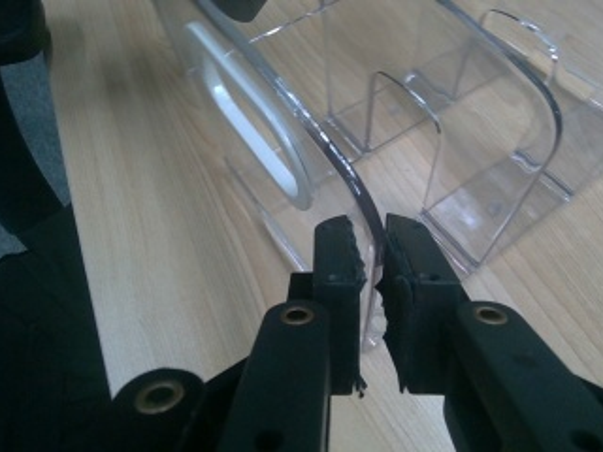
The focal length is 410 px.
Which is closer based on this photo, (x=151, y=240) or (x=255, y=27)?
(x=151, y=240)

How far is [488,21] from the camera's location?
0.324 metres

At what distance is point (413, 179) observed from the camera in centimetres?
25.7

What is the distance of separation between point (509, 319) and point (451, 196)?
19.1cm

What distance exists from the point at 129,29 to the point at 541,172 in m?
0.347

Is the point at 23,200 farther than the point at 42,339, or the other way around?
the point at 23,200

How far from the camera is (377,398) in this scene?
198 millimetres

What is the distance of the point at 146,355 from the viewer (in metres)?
0.222

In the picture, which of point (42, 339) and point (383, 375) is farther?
point (42, 339)

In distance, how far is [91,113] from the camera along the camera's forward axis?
0.315 m

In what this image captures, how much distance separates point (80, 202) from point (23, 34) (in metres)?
0.147

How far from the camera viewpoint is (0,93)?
37.0 cm

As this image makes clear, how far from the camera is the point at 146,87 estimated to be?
323mm

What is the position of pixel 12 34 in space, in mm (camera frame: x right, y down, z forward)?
(-211, -140, 313)

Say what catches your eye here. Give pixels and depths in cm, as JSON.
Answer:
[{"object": "rack", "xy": [458, 113], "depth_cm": 27.7}]

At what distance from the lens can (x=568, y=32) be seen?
1.012 ft

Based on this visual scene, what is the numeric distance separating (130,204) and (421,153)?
0.628 feet

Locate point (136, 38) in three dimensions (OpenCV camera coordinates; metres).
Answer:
(-0.138, -0.158, 0.354)
